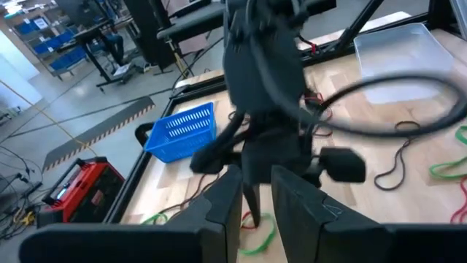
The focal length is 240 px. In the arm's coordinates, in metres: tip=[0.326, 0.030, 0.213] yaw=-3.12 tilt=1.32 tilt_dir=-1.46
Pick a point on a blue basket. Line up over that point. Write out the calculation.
Blue basket: pixel (179, 146)
Going straight down, the gripper lands: below the image
Offset right in the image ≈ -0.195 m
Offset up in the image ≈ 0.307 m
Image right, in the arm's axes = (cos(yaw), sin(yaw)) = (cos(-3.12), sin(-3.12)) = (-1.000, -0.022)
Image up, in the arm's axes = (-sin(yaw), cos(yaw)) = (0.022, -1.000)
Move = offset right × image right + offset up × image up = -0.195 × (-1.000, -0.022) + 0.307 × (0.022, -1.000) = (0.202, -0.303) m
New position = tip + move = (0.326, 0.030) + (0.202, -0.303) = (0.528, -0.273) m
Distance to move = √(0.202² + (-0.303)²) = 0.364 m
Lined up before moving (within 0.02 m)? 0.364 ≥ 0.02, so no
